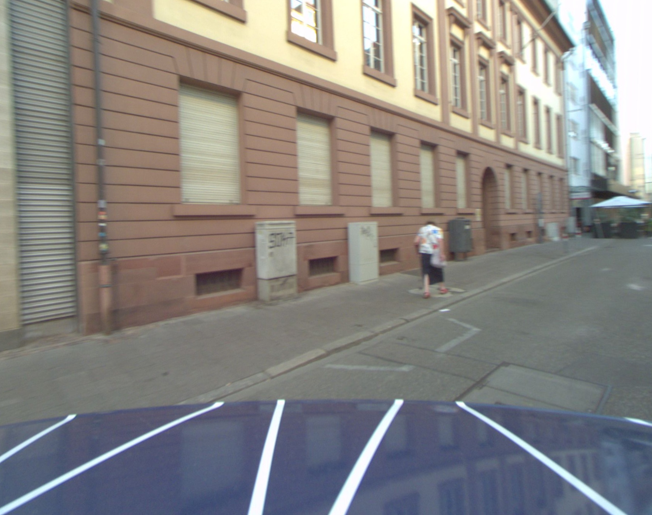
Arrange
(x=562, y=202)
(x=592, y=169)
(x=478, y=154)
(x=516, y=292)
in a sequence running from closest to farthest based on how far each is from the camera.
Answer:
1. (x=516, y=292)
2. (x=478, y=154)
3. (x=562, y=202)
4. (x=592, y=169)

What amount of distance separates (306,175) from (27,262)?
17.8 feet

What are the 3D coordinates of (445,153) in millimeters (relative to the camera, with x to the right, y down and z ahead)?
(4089, -3653, 12559)

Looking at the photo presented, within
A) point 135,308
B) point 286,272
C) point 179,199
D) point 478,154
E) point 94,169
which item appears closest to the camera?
point 94,169

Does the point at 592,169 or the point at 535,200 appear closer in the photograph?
the point at 535,200

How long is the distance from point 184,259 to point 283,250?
188 centimetres

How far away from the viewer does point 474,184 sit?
570 inches

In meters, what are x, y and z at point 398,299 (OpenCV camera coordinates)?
(1.48, 0.87, 7.84)

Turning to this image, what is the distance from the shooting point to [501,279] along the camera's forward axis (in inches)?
409

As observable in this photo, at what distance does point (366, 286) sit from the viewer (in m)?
8.74

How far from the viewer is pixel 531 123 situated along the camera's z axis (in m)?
20.4

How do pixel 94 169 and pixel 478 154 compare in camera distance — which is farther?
pixel 478 154

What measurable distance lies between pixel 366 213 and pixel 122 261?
6129mm

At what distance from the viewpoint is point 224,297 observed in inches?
247

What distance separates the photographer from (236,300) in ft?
20.7

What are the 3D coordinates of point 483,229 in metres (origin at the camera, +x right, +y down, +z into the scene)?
(7.13, -1.36, 17.15)

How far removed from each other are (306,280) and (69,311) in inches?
173

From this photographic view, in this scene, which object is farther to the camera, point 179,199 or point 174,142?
point 179,199

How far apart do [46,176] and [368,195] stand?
7.04m

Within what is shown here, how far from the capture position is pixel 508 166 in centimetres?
1799

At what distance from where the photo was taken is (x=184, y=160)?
563 centimetres

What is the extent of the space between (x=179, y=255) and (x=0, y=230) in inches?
91.3

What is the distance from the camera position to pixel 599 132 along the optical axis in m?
36.1
